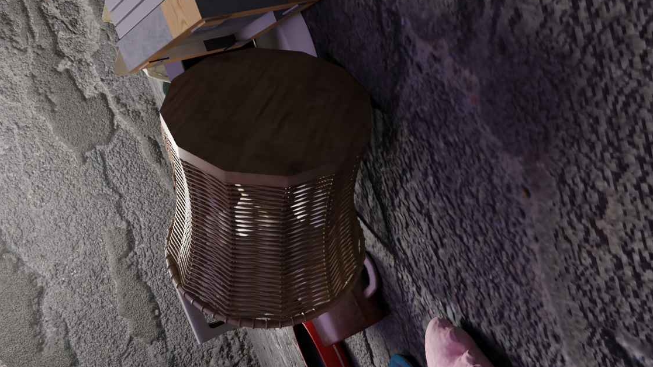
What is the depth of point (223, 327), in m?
0.773
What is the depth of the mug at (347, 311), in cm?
68.8
